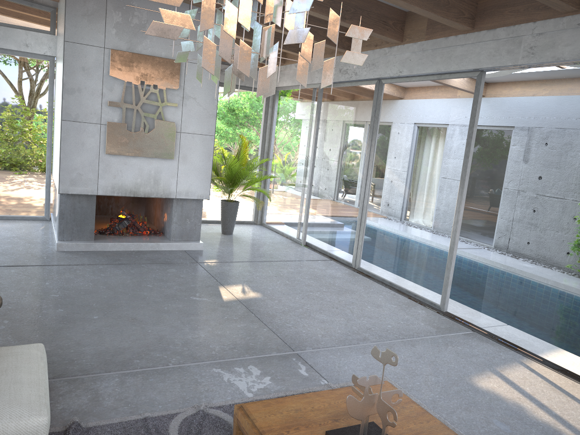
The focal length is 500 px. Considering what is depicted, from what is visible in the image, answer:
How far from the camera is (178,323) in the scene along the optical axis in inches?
183

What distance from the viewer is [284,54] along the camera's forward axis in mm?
9242

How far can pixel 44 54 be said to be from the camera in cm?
796

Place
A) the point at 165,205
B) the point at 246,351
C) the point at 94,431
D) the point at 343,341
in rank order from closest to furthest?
the point at 94,431 < the point at 246,351 < the point at 343,341 < the point at 165,205

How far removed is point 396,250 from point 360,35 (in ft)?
16.6

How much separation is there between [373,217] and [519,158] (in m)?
4.39

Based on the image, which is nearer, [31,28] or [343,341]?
[343,341]

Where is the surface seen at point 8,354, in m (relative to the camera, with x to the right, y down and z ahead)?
(-1.73, 0.84, 3.08)

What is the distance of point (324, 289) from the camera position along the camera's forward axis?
20.4 feet

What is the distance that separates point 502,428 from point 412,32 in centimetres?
465

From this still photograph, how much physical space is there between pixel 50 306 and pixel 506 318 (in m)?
5.08

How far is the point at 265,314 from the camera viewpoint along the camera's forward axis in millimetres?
5150

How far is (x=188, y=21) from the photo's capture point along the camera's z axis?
1.53m

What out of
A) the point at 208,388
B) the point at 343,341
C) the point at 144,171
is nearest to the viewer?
the point at 208,388

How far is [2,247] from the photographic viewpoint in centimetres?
655

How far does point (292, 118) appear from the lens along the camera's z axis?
9145 millimetres

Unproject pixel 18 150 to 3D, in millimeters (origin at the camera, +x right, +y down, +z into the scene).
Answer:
(-4384, -1083, 8108)

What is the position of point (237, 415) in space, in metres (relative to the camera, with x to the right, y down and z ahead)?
(-0.29, 1.07, 2.71)

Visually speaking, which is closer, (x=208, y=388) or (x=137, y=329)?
(x=208, y=388)

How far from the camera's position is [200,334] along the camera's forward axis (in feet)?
14.6

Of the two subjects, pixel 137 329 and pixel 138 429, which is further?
pixel 137 329

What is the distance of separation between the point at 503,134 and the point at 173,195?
685 centimetres

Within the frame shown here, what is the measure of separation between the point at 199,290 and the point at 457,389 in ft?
9.70
